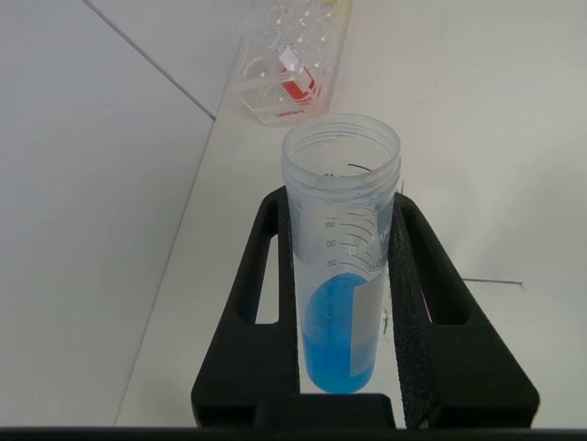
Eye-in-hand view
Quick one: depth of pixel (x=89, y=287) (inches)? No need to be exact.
15

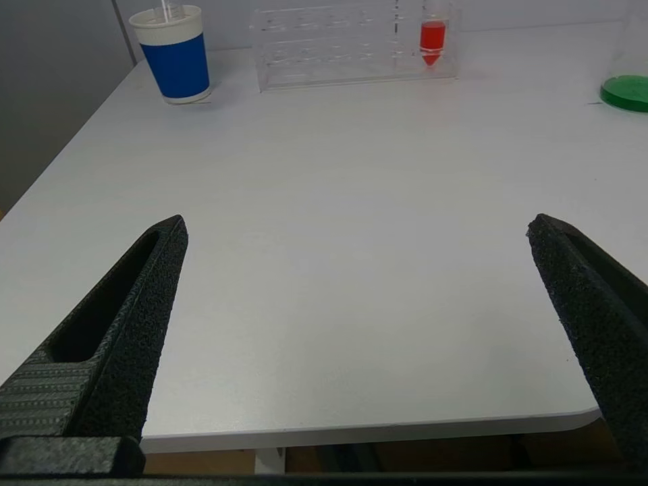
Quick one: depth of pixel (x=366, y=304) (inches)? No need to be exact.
11

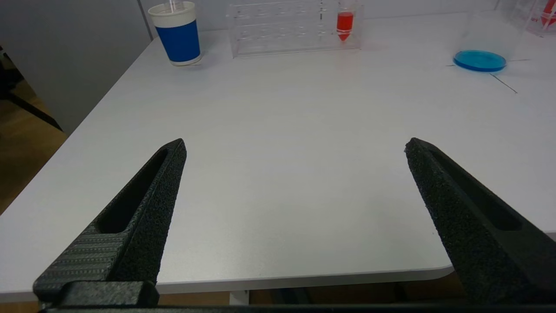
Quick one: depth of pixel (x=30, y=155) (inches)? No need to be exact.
65

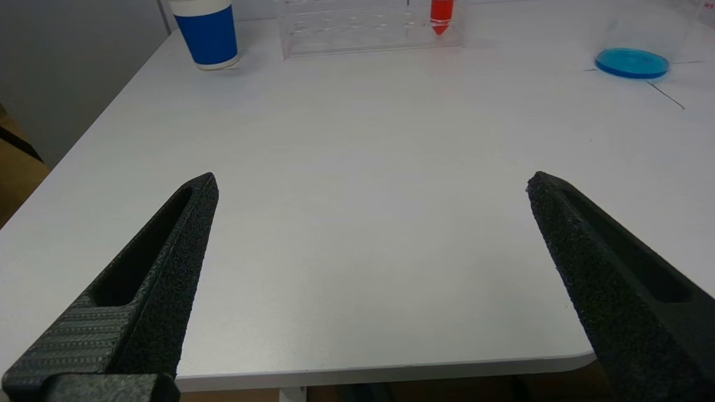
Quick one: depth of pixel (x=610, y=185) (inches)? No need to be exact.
12

